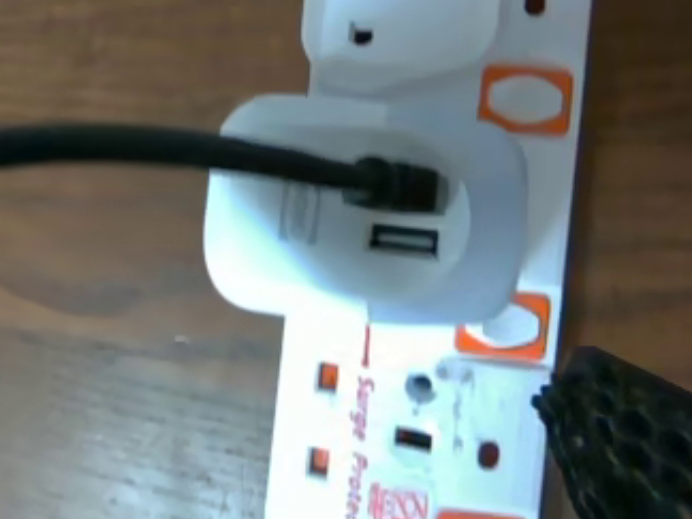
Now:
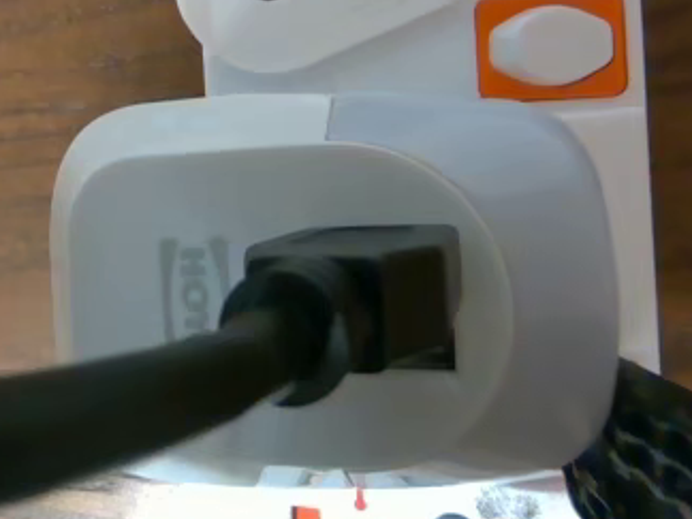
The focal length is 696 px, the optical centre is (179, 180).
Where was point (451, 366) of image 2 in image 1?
[434, 251]
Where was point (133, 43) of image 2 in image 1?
[254, 56]
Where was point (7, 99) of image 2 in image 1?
[156, 80]
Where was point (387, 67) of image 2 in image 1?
[425, 96]
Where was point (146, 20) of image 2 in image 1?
[265, 42]
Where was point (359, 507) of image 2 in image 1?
[364, 364]
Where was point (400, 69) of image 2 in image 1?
[433, 99]
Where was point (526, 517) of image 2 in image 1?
[465, 379]
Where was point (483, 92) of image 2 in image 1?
[479, 120]
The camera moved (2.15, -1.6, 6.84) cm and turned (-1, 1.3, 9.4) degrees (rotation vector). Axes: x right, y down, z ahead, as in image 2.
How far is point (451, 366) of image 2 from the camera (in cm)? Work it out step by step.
Match in image 1: (434, 251)
Lens distortion: small
Without the rotation = (434, 251) rotated by (1, -1.3, -9.4) degrees = (423, 197)
Shift in y = 197 - 366 = -169 px
Pixels from centre = 197 - 180 = 17 px
Depth = (focal length × move down - pixels from centre × move ahead) / shift = (696 × (-1.6) - 17 × 6.84) / (-169) = (-1113.6 - 116.28) / (-169) = -1229.88 / (-169) = 7.3 cm
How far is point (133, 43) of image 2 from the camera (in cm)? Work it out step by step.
Match in image 1: (254, 56)
Lens distortion: small
Without the rotation = (254, 56) rotated by (1, -1.3, -9.4) degrees = (216, 34)
Shift in x = 216 - 133 = 83 px
Pixels from centre = 216 - 179 = 37 px
Depth = (focal length × move right - pixels from centre × move ahead) / shift = (696 × 2.15 - 37 × 6.84) / 83 = (1496.4 - 253.08) / 83 = 1243.32 / 83 = 15.0 cm
